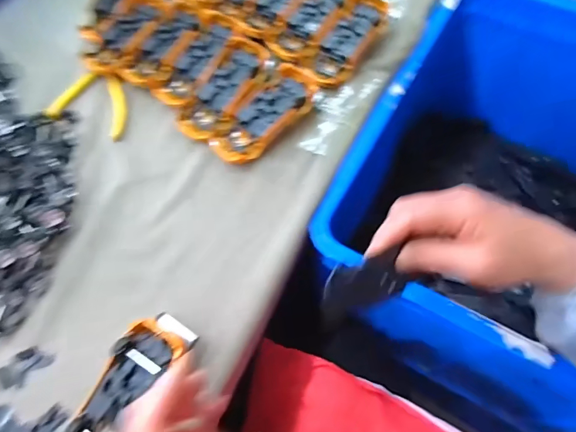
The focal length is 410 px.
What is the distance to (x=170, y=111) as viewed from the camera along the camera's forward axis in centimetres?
48.4

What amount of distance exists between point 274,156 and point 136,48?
0.740ft

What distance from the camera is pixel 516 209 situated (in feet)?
0.934

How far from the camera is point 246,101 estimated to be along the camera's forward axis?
0.459 meters

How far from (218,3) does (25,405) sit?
1.675ft

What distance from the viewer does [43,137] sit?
1.520 ft

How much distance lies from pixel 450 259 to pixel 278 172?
0.218m

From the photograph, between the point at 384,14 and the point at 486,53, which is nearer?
the point at 384,14

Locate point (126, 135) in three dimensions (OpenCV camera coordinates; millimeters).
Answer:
(-189, -94, 477)

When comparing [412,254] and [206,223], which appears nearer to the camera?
[412,254]

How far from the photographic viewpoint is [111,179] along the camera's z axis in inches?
17.73

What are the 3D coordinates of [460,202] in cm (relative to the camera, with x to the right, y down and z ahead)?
(12.1, -0.9, 28.5)

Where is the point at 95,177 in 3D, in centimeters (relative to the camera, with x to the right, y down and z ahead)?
(-21.4, -4.3, 45.2)

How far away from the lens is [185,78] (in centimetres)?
49.9

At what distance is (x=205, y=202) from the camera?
1.440ft

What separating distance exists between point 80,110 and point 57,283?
21.8 centimetres

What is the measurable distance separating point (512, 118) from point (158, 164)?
28.74 inches

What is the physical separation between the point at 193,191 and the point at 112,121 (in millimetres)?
141

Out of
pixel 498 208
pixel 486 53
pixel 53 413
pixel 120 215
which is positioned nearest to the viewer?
pixel 498 208

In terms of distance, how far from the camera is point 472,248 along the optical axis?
0.923 ft

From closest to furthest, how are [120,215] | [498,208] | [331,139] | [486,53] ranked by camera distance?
[498,208] → [120,215] → [331,139] → [486,53]

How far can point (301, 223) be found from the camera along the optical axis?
422 mm

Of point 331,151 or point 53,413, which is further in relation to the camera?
point 331,151
